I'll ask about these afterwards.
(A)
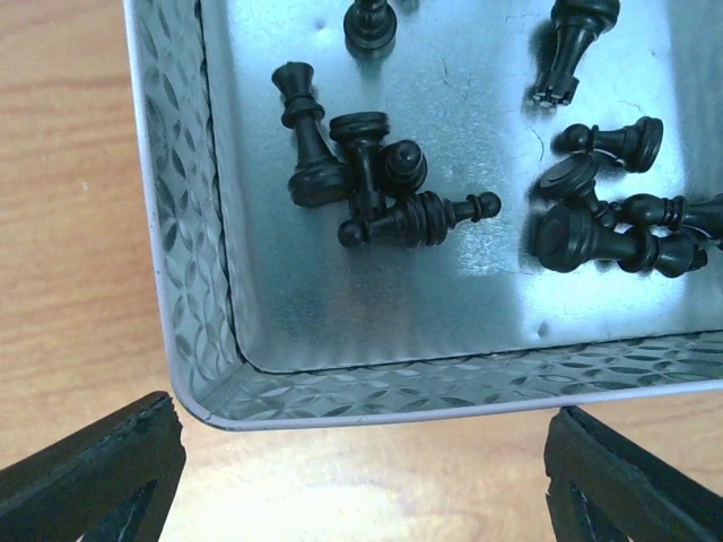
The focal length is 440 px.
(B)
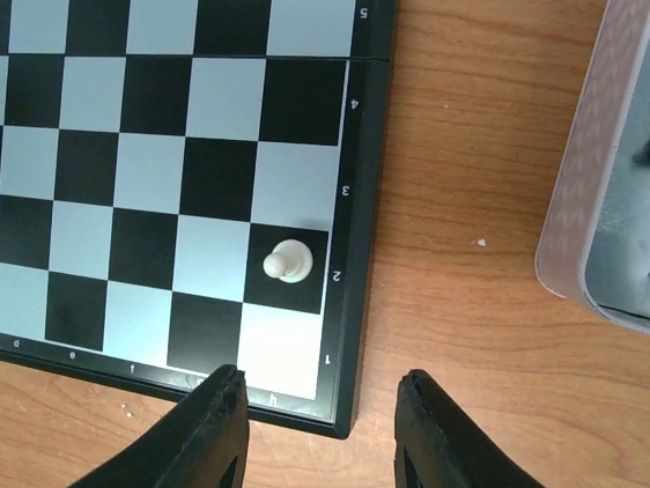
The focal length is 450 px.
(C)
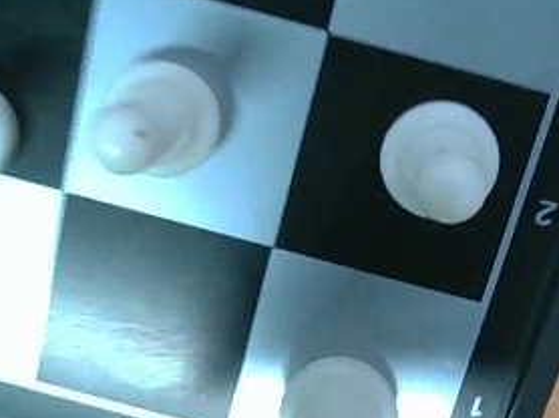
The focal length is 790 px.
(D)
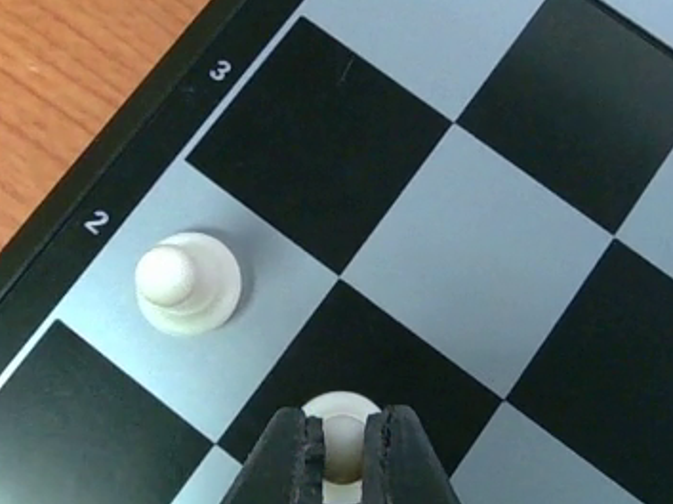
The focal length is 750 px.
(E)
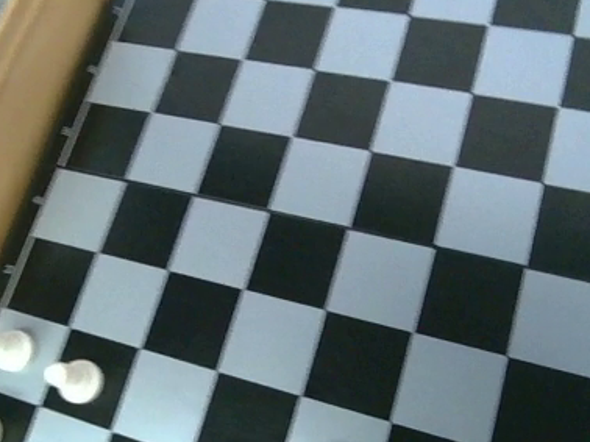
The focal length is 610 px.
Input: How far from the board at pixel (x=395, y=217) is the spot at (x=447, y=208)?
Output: About 0.019 m
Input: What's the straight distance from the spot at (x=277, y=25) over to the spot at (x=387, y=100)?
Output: About 0.061 m
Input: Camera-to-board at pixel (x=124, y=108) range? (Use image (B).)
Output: About 0.187 m
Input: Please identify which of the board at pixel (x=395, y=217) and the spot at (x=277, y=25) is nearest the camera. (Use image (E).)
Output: The board at pixel (x=395, y=217)
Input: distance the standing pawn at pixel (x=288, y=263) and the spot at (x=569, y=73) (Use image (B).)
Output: About 0.122 m
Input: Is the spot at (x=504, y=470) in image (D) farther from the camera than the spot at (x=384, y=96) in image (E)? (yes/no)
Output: No
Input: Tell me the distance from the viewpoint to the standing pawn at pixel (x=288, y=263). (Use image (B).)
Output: About 0.159 m
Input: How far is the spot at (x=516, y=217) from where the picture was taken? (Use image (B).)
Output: About 0.168 m
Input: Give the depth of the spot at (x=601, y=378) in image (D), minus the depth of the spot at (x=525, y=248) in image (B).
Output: -0.050 m
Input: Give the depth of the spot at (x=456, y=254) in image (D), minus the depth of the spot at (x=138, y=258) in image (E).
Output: -0.117 m
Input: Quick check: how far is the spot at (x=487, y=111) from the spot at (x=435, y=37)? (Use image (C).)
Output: About 0.013 m
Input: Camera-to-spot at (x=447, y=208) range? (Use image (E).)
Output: About 0.226 m
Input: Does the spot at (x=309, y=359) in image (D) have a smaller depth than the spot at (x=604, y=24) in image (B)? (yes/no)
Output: Yes
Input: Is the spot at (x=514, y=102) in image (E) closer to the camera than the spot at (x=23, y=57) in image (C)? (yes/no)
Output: No
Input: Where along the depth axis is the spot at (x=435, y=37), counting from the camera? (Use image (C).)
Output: About 0.106 m
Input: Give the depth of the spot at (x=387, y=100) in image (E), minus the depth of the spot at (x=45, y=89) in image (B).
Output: 0.050 m
